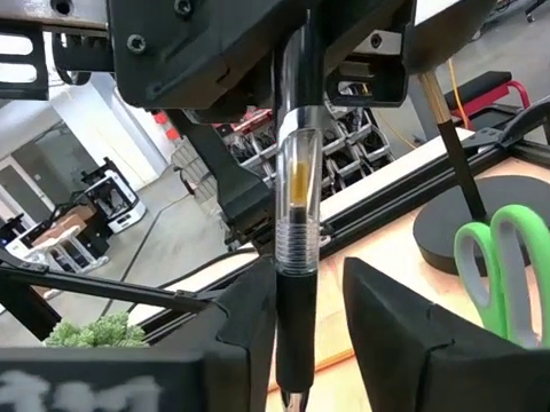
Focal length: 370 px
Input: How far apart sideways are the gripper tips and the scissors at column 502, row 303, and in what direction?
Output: right: 10.4 centimetres
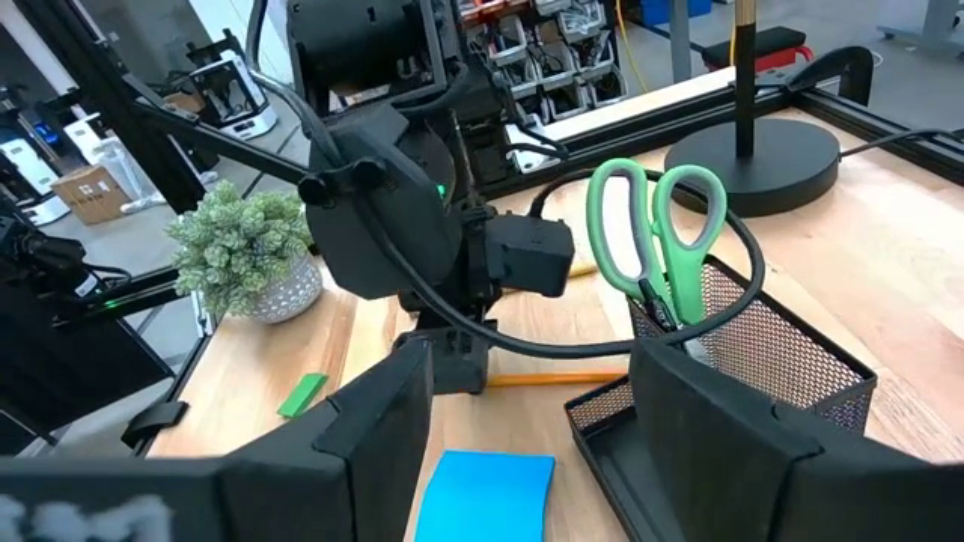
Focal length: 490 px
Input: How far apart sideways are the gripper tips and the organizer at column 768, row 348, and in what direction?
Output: right: 12.9 centimetres
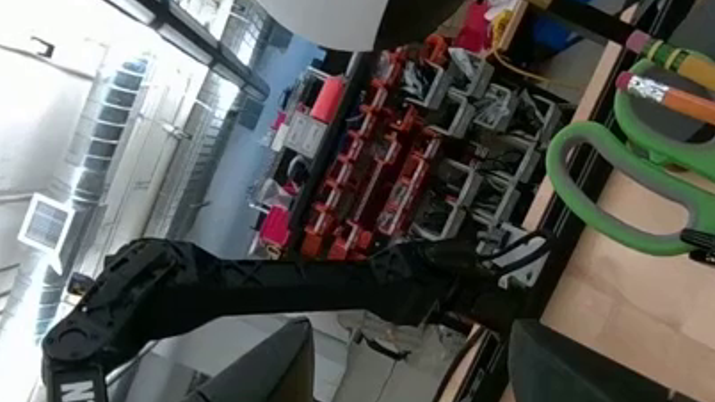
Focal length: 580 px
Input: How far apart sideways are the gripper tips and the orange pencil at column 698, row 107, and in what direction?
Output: right: 11.3 centimetres
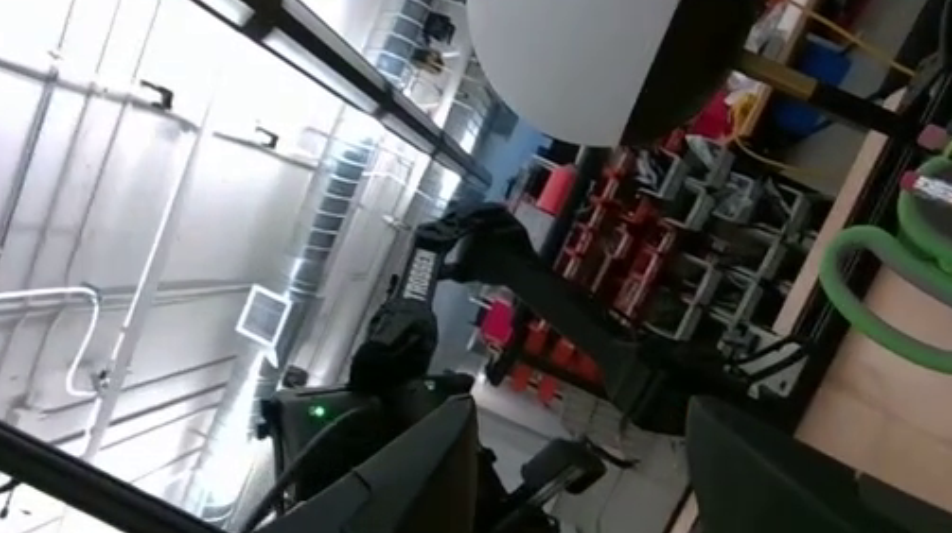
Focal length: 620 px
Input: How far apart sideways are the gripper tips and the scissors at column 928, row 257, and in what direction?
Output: right: 13.9 centimetres
